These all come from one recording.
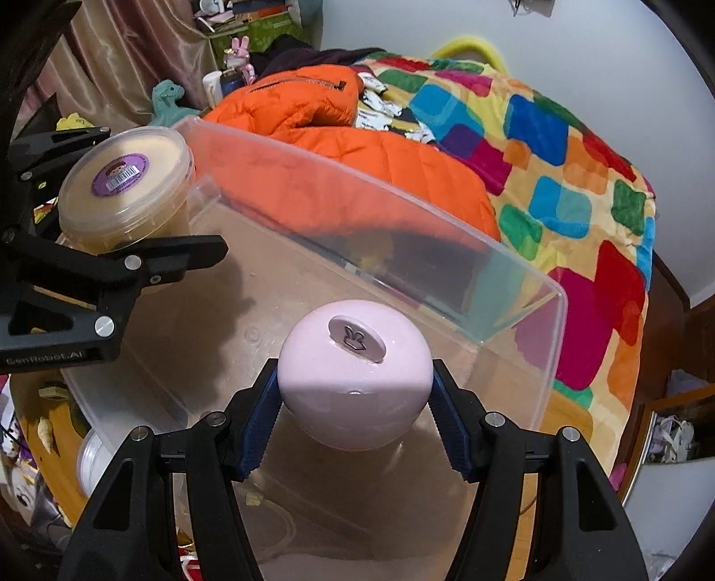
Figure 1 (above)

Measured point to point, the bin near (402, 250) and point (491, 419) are 9.6 cm apart.
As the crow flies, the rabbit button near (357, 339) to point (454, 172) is 26.4 cm.
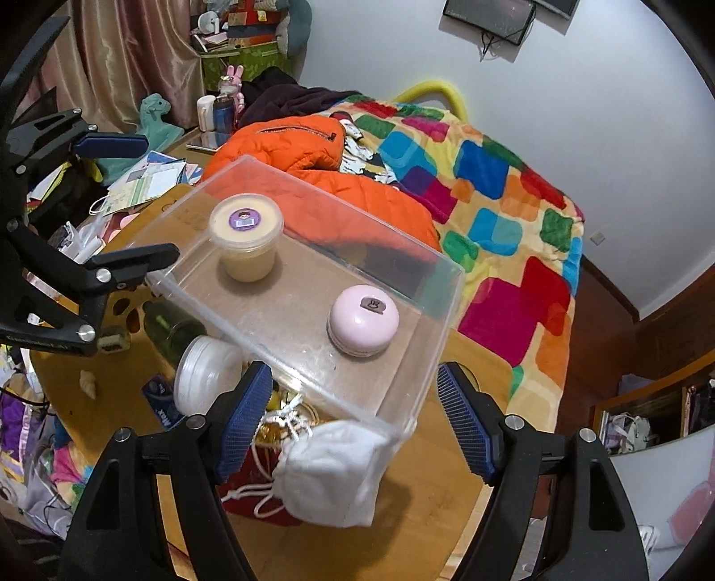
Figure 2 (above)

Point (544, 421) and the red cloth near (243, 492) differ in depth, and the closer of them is the red cloth near (243, 492).
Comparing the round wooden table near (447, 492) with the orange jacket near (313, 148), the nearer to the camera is the round wooden table.
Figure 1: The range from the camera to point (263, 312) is 16.4 cm.
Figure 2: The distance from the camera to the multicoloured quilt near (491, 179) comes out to 59.4 cm.
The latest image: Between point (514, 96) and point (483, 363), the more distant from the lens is point (514, 96).
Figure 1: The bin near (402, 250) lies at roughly 14.2 cm from the camera.
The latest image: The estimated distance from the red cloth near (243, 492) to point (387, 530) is 12.8 cm.
